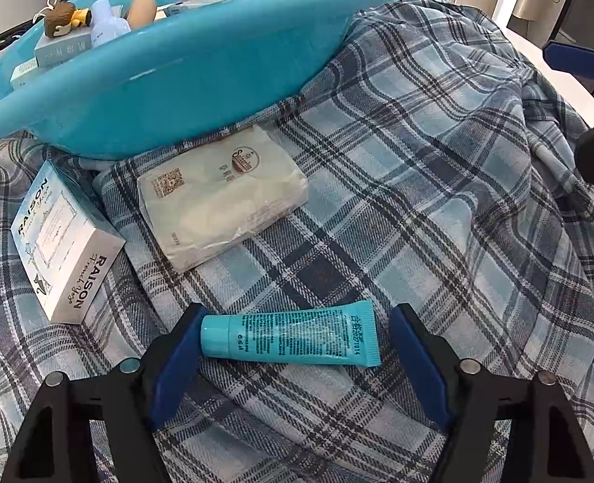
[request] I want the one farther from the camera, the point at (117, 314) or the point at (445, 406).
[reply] the point at (117, 314)
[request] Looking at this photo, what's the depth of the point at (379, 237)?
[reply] 13.7 cm
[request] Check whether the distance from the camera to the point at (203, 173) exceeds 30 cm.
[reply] no
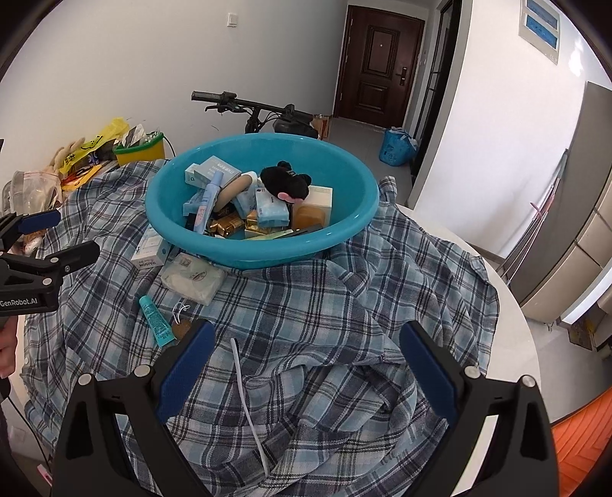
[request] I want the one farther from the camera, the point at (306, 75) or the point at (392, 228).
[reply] the point at (306, 75)
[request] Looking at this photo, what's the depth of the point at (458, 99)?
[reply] 90.7 cm
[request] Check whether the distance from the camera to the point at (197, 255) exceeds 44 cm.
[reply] no
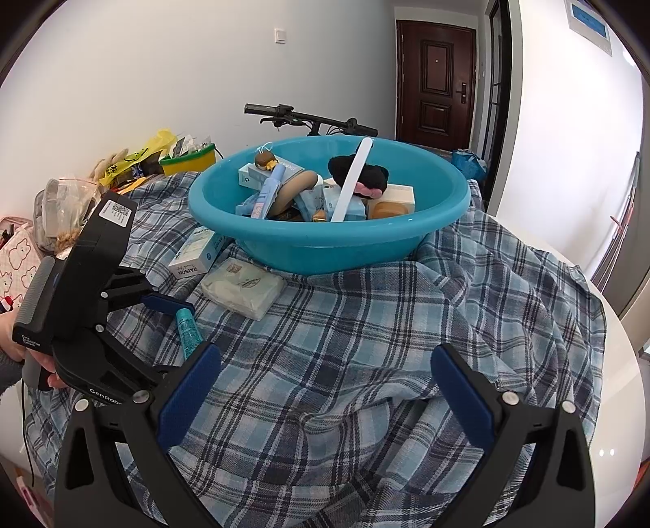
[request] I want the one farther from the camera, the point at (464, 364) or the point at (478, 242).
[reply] the point at (478, 242)
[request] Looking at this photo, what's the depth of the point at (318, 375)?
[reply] 19.0 cm
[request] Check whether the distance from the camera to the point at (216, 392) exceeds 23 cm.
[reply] no
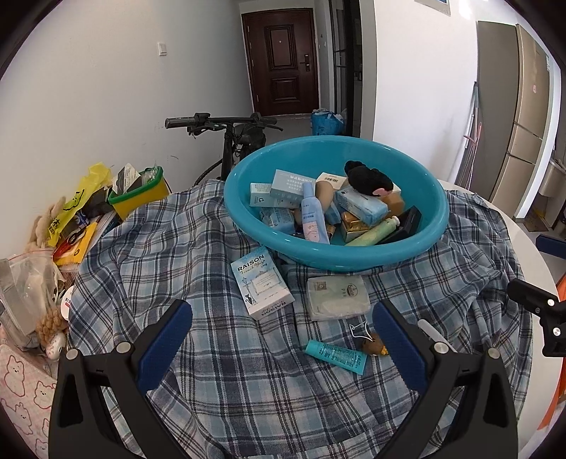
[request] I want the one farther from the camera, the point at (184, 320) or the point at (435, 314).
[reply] the point at (435, 314)
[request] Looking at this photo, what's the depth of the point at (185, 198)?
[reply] 46.4 cm
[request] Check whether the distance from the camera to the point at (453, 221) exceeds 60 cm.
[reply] no
